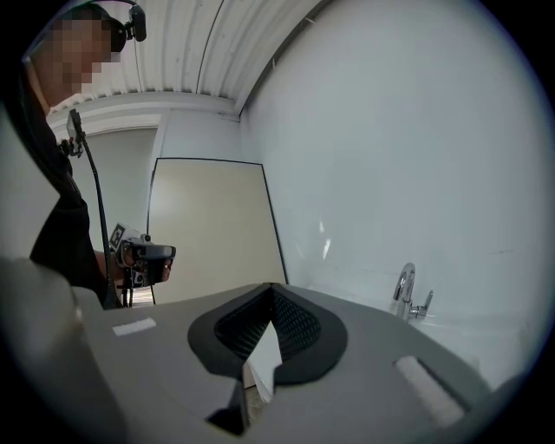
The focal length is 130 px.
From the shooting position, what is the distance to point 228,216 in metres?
0.903

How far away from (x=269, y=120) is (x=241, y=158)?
0.595 m

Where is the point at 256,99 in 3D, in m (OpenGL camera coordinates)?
(-0.241, 1.447, -1.258)

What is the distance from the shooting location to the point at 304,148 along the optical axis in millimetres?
745

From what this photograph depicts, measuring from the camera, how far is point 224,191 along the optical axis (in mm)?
942

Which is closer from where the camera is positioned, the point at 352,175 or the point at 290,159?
the point at 352,175

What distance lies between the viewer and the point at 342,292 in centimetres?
57.2

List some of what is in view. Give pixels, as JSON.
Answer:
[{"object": "faucet", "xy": [406, 291]}]

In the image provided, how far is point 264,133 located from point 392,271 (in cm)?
138.5

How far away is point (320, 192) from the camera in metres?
0.683

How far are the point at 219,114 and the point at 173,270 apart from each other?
6.229 ft

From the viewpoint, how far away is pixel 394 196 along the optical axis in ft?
1.247

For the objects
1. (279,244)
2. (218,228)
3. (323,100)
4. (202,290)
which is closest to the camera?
(323,100)

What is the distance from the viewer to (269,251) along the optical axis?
0.969m

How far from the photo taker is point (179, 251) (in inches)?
26.84

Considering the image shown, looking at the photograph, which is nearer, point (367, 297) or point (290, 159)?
point (367, 297)

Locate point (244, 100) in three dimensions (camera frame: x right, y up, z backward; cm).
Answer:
(-39.2, 149.0, -129.6)

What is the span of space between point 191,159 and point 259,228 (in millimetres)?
775
